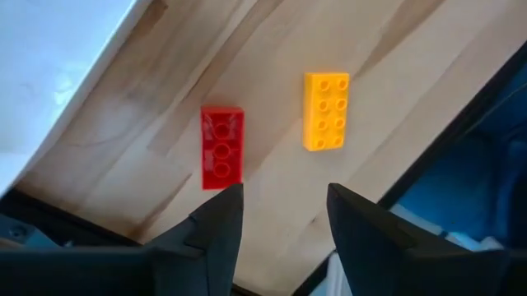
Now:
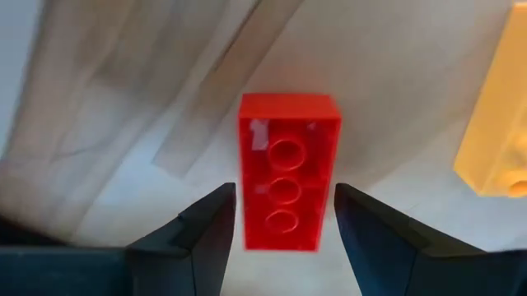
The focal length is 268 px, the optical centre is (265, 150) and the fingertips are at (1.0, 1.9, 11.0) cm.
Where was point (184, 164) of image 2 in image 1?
[166, 148]
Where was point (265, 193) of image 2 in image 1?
[214, 152]
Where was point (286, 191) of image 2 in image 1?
[224, 150]
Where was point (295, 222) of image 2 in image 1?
[228, 169]
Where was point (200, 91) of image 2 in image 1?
[179, 106]
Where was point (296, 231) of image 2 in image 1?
[229, 175]
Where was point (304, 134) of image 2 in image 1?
[231, 120]
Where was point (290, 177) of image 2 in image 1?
[224, 143]
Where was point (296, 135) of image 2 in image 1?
[225, 121]
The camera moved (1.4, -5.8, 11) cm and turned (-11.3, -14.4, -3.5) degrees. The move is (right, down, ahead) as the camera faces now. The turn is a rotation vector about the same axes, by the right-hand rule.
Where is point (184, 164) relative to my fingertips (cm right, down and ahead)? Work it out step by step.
In image 1: (166, 148)
Lens distortion: small
Corrected for the turn = (166, 148) rotated by (11.3, 14.4, 3.5) degrees = (238, 92)
Disparity in y = 92 - 164 = -72 px
Pixels from centre = 92 - 150 = -58 px
Depth = (focal length * move down - pixels from centre * move ahead) / disparity = (268 * (-5.8) - (-58) * 11) / (-72) = (-1554.4 - (-638)) / (-72) = -916.4 / (-72) = 12.7 cm
Right of the camera = (x - centre x) * depth / focal length = (184 - 265) * 12.7 / 268 = -3.8 cm
Down from the camera = (y - centre y) * depth / focal length = (164 - 150) * 12.7 / 268 = 0.7 cm
From the fingertips = (right, down, depth) - fingertips = (-3.8, 0.7, 12.7) - (1.0, 1.9, 11.0) = (-4.8, -1.2, 1.7) cm
Between the fingers? no
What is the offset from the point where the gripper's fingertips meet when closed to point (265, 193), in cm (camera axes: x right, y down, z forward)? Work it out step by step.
In image 1: (214, 152)
Lens distortion: small
Corrected for the turn = (214, 152) rotated by (11.3, 14.4, 3.5) degrees = (283, 98)
Disparity in y = 98 - 193 = -95 px
Pixels from centre = 98 - 150 = -52 px
Depth = (focal length * move down - pixels from centre * move ahead) / disparity = (268 * (-5.8) - (-52) * 11) / (-95) = (-1554.4 - (-572)) / (-95) = -982.4 / (-95) = 10.3 cm
Right of the camera = (x - centre x) * depth / focal length = (265 - 265) * 10.3 / 268 = 0.0 cm
Down from the camera = (y - centre y) * depth / focal length = (193 - 150) * 10.3 / 268 = 1.7 cm
From the fingertips = (right, down, depth) - fingertips = (0.0, 1.7, 10.3) - (1.0, 1.9, 11.0) = (-1.0, -0.2, -0.7) cm
Between the fingers? yes
